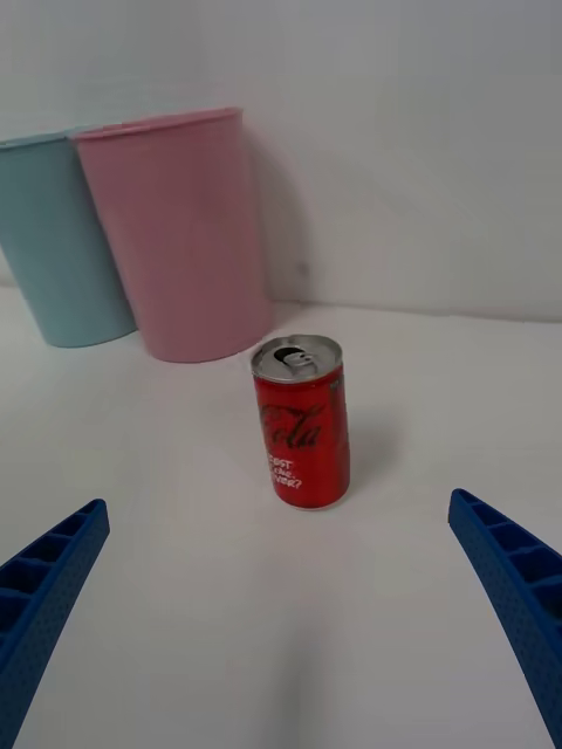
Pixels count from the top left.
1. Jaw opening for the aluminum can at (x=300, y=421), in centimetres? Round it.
5
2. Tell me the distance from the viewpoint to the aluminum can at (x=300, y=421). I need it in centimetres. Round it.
26
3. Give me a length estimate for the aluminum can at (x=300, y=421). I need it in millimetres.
110
